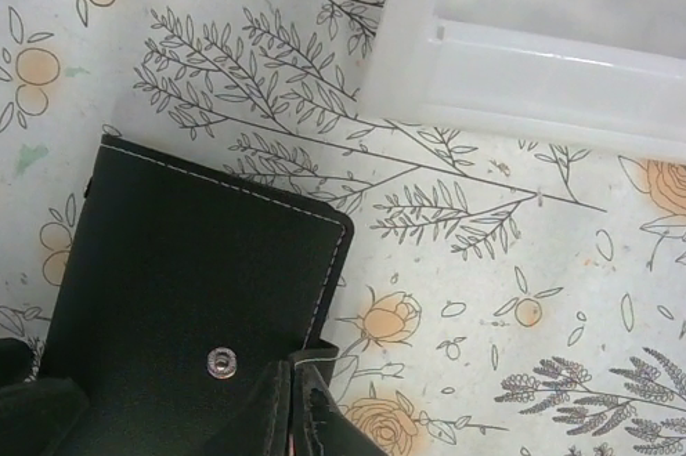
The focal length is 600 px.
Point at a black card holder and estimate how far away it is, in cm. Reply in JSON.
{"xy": [206, 250], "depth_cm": 17.0}
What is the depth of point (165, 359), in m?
0.174
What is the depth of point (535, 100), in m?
0.153
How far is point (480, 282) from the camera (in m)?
0.196
